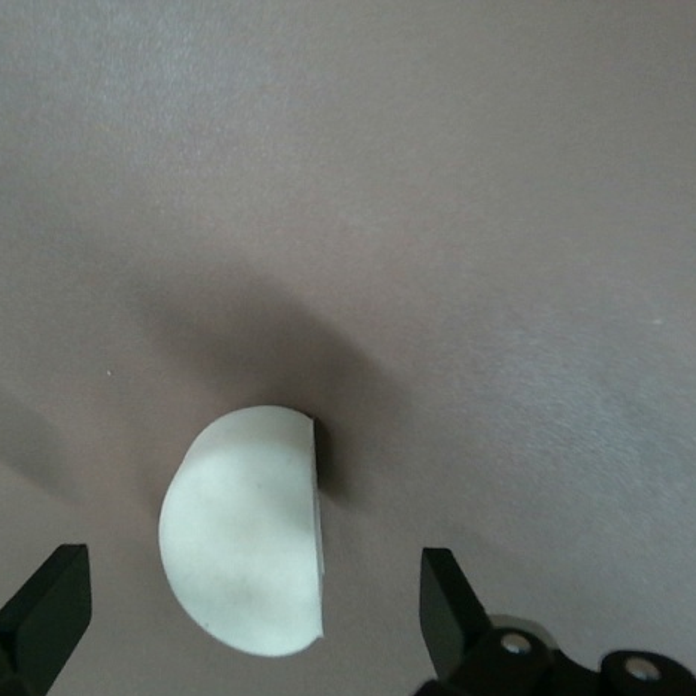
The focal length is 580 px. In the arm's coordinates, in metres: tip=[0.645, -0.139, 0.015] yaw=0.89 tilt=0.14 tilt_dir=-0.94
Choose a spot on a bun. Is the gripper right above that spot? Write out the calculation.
Bun: at (245, 531)
Going straight down, the gripper lands at: (254, 582)
Offset right in the picture: about -0.001 m
Offset up in the picture: about 0.022 m
Picture right, in the arm's axes = (cos(yaw), sin(yaw)) = (cos(0.89), sin(0.89)) = (0.629, 0.777)
Picture up, in the arm's axes = (-sin(yaw), cos(yaw)) = (-0.777, 0.629)
Move = offset right * picture right + offset up * picture up = -0.001 * (0.629, 0.777) + 0.022 * (-0.777, 0.629) = (-0.018, 0.013) m
Goal = tip + move = (0.645, -0.139) + (-0.018, 0.013) = (0.627, -0.126) m
Length of the move = sqrt((-0.018)^2 + 0.013^2) = 0.022 m
Lined up (within 0.02 m)? 0.022 >= 0.02, so no
